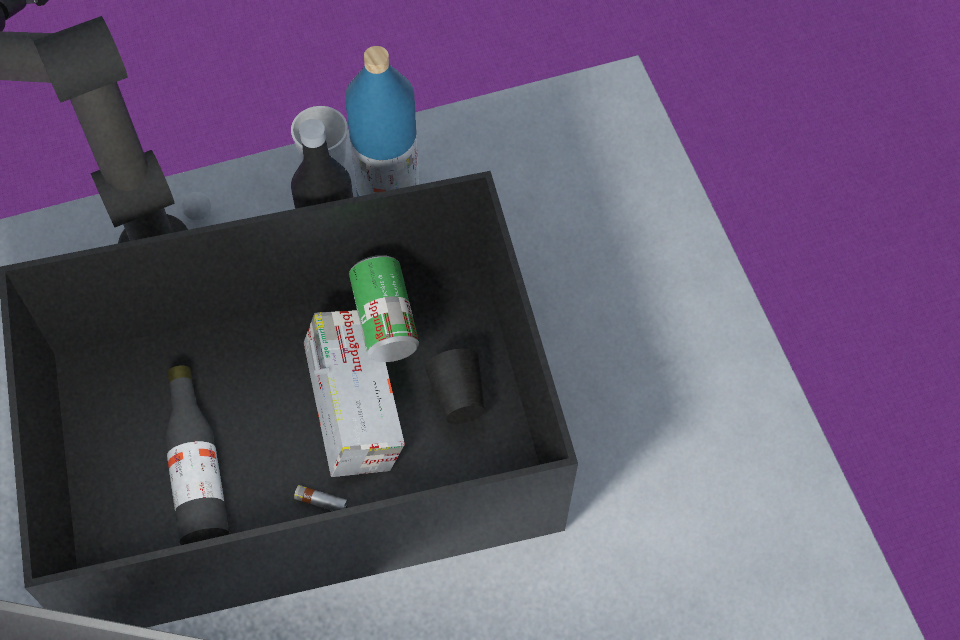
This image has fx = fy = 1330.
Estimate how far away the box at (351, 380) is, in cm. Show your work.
True span ≈ 20.9 cm
Edge pixels: (337, 311), (370, 472)
Apparent span = sqrt((370 - 337)^2 + (472 - 311)^2) = 164 px
Depth = focal length * true span / apparent span = 1330 * 20.9 / 164 = 169.5 cm
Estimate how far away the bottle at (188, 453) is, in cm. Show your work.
True span ≈ 5.9 cm
Edge pixels: (167, 457), (215, 450)
Apparent span = sqrt((215 - 167)^2 + (457 - 450)^2) = 49 px
Depth = focal length * true span / apparent span = 1330 * 5.9 / 49 = 160.1 cm
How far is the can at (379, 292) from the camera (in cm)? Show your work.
True span ≈ 13.4 cm
Edge pixels: (371, 256), (395, 360)
Apparent span = sqrt((395 - 371)^2 + (360 - 256)^2) = 107 px
Depth = focal length * true span / apparent span = 1330 * 13.4 / 107 = 166.6 cm
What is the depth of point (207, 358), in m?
1.761
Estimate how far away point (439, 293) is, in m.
1.811
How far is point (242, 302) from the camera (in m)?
1.760
